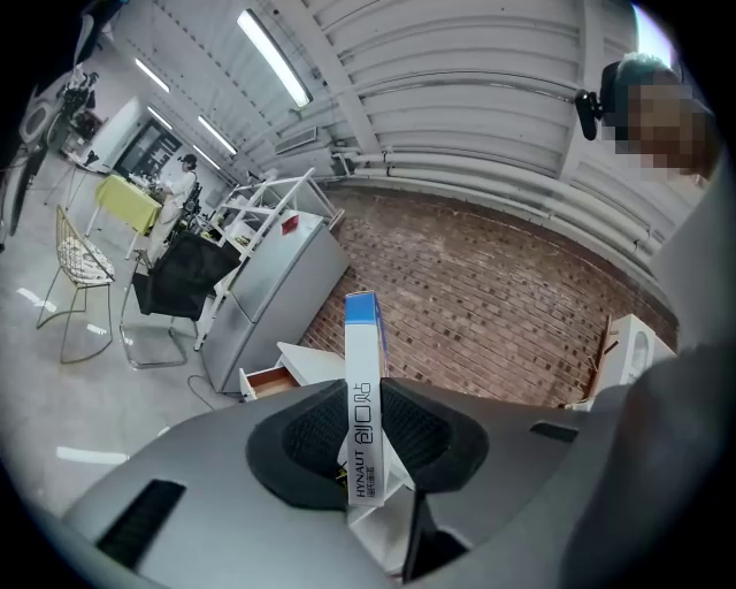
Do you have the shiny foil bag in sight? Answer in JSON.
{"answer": false}

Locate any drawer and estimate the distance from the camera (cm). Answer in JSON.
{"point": [269, 377], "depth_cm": 86}

